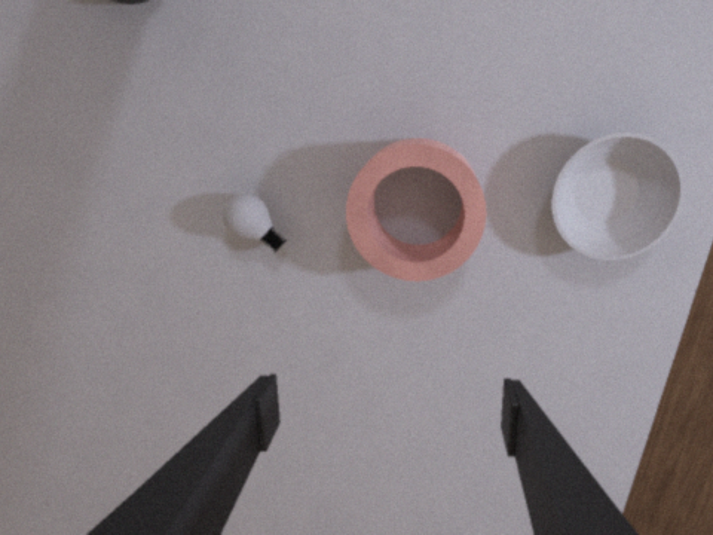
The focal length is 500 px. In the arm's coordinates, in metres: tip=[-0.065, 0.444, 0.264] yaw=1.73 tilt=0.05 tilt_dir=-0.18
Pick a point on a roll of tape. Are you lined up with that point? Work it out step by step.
Roll of tape: at (412, 254)
Spot straight below the gripper: (420, 195)
Error right in the picture ~ -0.005 m
Error up in the picture ~ -0.044 m
Picture right, in the arm's axes = (cos(yaw), sin(yaw)) = (cos(1.73), sin(1.73)) = (-0.159, 0.987)
Picture up, in the arm's axes = (-sin(yaw), cos(yaw)) = (-0.987, -0.159)
Move = error right * picture right + error up * picture up = -0.005 * (-0.159, 0.987) + (-0.044) * (-0.987, -0.159) = (0.044, 0.002) m
Target = tip + move = (-0.065, 0.444) + (0.044, 0.002) = (-0.021, 0.446) m
Length of the move = sqrt(0.044**2 + 0.002**2) = 0.044 m
Lined up (within 0.02 m)? 0.044 >= 0.02, so no
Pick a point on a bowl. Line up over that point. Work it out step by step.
Bowl: at (618, 196)
Spot straight below the gripper: (420, 195)
Error right in the picture ~ 0.167 m
Error up in the picture ~ 0.003 m
Picture right, in the arm's axes = (cos(yaw), sin(yaw)) = (cos(1.73), sin(1.73)) = (-0.159, 0.987)
Picture up, in the arm's axes = (-sin(yaw), cos(yaw)) = (-0.987, -0.159)
Move = error right * picture right + error up * picture up = 0.167 * (-0.159, 0.987) + 0.003 * (-0.987, -0.159) = (-0.030, 0.164) m
Target = tip + move = (-0.065, 0.444) + (-0.030, 0.164) = (-0.095, 0.608) m
Length of the move = sqrt((-0.030)**2 + 0.164**2) = 0.167 m
Lined up before the move (within 0.02 m)? 0.167 >= 0.02, so no
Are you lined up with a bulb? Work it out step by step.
Bulb: at (250, 220)
Spot straight below the gripper: (420, 195)
Error right in the picture ~ -0.137 m
Error up in the picture ~ -0.015 m
Picture right, in the arm's axes = (cos(yaw), sin(yaw)) = (cos(1.73), sin(1.73)) = (-0.159, 0.987)
Picture up, in the arm's axes = (-sin(yaw), cos(yaw)) = (-0.987, -0.159)
Move = error right * picture right + error up * picture up = -0.137 * (-0.159, 0.987) + (-0.015) * (-0.987, -0.159) = (0.037, -0.133) m
Target = tip + move = (-0.065, 0.444) + (0.037, -0.133) = (-0.028, 0.311) m
Length of the move = sqrt(0.037**2 + (-0.133)**2) = 0.138 m
Lined up (within 0.02 m)? 0.138 >= 0.02, so no
